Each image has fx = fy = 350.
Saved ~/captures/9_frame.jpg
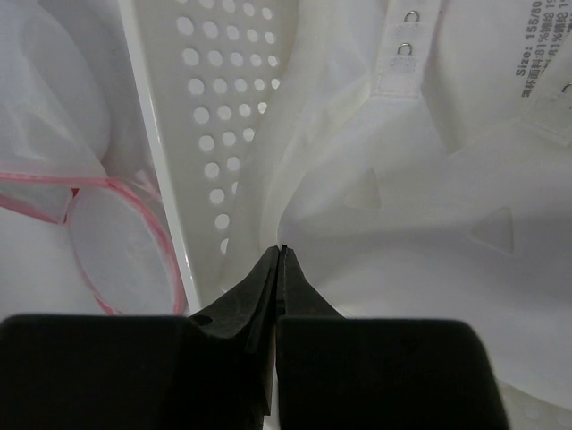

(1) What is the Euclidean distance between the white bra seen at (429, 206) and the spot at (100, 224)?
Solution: 12.2 inches
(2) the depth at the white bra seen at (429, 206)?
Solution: 5.9 inches
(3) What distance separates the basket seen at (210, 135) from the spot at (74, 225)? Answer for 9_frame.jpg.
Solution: 11.7 inches
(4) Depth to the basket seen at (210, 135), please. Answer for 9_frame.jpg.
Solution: 5.9 inches
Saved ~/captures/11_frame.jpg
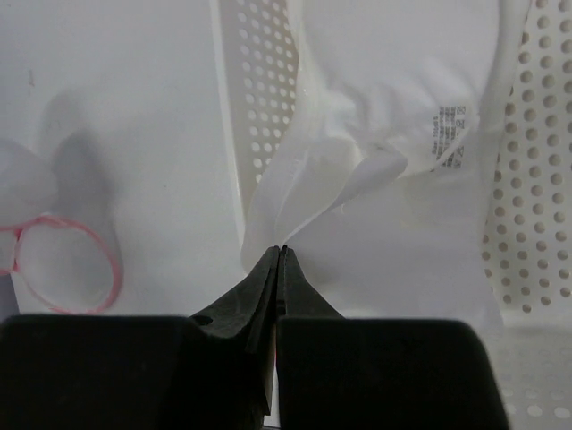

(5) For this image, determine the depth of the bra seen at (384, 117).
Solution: 9.5 inches
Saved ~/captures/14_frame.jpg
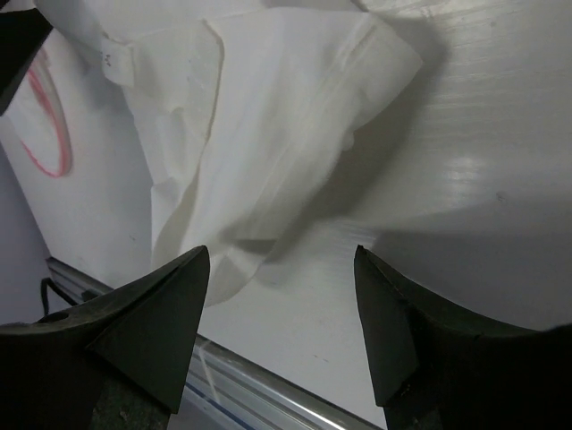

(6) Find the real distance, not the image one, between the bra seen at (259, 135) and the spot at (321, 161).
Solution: 0.9 inches
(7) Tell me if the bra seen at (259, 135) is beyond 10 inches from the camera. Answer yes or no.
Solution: no
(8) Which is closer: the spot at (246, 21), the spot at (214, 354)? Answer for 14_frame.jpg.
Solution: the spot at (246, 21)
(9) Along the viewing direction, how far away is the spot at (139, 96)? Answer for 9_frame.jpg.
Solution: 5.2 inches
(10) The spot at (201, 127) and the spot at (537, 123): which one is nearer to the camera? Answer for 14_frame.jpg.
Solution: the spot at (537, 123)
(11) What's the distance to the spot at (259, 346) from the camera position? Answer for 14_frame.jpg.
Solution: 9.7 inches
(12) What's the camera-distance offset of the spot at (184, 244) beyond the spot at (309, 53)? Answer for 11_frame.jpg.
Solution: 5.9 inches
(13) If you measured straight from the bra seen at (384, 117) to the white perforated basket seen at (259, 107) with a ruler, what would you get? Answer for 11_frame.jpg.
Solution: 3.6 inches
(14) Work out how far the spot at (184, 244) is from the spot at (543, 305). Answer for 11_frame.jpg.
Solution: 13.4 inches
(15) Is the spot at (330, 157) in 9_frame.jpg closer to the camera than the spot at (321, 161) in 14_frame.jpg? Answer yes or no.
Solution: no
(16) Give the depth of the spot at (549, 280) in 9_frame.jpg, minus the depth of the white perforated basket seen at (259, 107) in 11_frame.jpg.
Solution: -4.9 inches
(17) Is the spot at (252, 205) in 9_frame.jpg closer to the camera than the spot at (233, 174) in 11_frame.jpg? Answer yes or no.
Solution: yes
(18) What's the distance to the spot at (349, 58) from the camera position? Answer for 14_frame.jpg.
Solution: 3.9 inches
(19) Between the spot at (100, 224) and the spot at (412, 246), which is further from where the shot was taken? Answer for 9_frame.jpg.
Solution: the spot at (100, 224)
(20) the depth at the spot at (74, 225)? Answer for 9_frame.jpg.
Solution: 14.4 inches
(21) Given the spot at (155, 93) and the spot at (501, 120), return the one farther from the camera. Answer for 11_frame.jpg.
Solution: the spot at (155, 93)
